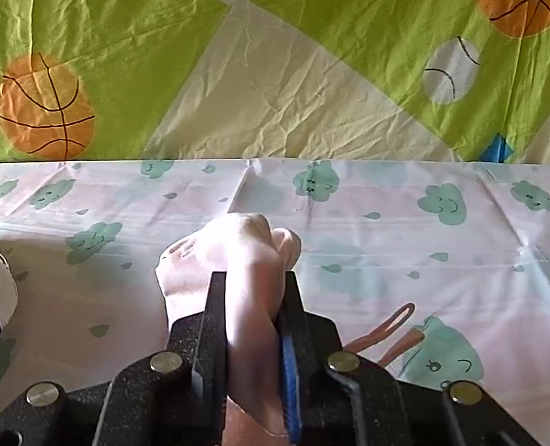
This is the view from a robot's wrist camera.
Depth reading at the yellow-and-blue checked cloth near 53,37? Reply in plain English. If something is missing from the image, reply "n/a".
n/a

Where in the image do you see any sheet, and how far from the camera (in cm)? If something is missing from the image, reply "n/a".
505,253, 26.6 cm

